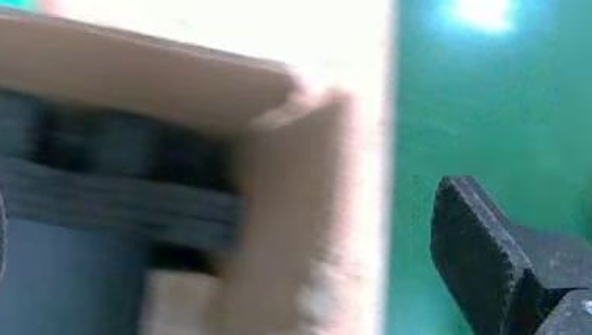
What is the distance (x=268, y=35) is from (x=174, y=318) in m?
0.219

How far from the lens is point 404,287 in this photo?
558 millimetres

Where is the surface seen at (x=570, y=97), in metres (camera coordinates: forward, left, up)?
(0.600, -0.219, 0.057)

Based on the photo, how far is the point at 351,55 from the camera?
1.749ft

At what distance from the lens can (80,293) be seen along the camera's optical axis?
477mm

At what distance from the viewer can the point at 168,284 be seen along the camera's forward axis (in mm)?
468

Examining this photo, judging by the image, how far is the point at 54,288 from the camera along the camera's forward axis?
1.549ft

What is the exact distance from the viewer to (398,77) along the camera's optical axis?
558 millimetres

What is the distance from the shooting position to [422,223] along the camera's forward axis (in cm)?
56.2

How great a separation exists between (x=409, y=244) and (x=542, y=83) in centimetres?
17.3

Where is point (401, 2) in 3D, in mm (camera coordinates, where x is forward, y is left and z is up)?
(559, -81, 131)

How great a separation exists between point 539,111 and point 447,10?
0.369ft

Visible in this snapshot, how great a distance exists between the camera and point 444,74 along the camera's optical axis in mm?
569

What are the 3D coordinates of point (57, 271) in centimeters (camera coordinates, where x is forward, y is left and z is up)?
(47.2, 17.1, -7.5)

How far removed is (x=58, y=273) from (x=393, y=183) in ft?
0.872

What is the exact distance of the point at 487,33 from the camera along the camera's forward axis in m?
0.580
